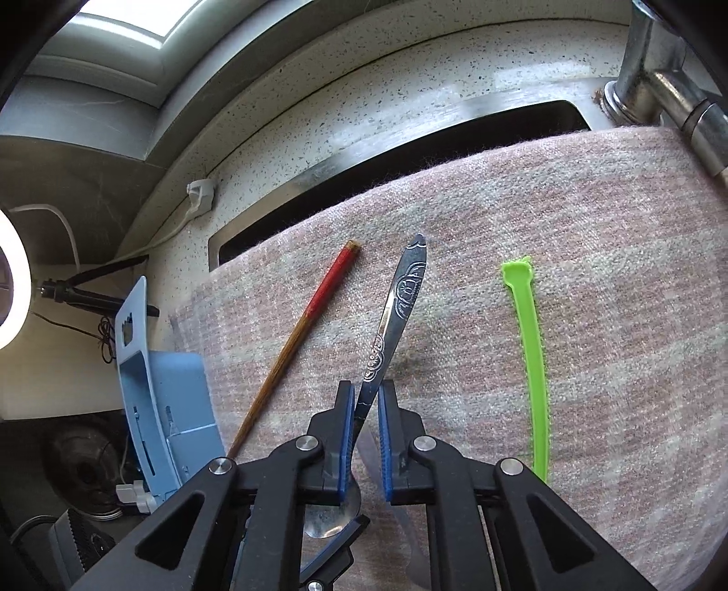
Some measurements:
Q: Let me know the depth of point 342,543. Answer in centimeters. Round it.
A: About 10 centimeters
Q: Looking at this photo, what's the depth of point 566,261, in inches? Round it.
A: About 4 inches
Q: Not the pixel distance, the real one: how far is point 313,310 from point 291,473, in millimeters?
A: About 96 millimeters
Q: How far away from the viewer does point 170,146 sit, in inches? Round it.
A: About 8 inches
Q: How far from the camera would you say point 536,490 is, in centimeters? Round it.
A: About 5 centimeters
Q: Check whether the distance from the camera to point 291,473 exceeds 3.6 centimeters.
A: Yes
